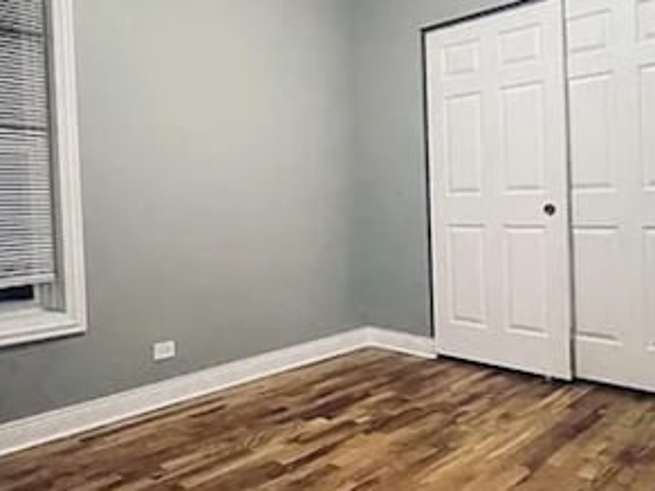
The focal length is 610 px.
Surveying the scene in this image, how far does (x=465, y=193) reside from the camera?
3650 mm

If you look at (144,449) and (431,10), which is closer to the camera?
(144,449)

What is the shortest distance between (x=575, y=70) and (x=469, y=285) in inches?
50.5

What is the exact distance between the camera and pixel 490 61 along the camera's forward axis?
348cm

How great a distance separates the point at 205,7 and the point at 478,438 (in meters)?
2.41

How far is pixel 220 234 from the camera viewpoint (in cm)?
320

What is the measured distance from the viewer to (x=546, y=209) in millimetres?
3346

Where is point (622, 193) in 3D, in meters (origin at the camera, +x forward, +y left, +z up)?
(3.12, -1.38, 0.26)

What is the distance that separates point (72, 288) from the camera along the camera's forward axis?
2576mm

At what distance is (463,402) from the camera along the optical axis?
3.03 metres

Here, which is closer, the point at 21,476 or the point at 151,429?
the point at 21,476

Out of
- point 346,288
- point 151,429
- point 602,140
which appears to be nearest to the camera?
point 151,429

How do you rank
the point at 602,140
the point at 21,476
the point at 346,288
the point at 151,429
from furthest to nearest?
the point at 346,288
the point at 602,140
the point at 151,429
the point at 21,476

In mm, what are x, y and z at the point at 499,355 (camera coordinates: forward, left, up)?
(3570, -913, -591)

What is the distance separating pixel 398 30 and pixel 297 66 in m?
0.69

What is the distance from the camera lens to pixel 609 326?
323cm

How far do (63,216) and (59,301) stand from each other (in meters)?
0.38

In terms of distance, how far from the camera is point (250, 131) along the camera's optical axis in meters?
3.33

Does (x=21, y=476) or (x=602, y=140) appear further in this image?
(x=602, y=140)

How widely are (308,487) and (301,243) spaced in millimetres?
1764

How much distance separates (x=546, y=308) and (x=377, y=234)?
3.64 feet

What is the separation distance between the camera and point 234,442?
2.51 metres

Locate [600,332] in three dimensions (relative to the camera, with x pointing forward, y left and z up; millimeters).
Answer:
(3259, -1314, -415)
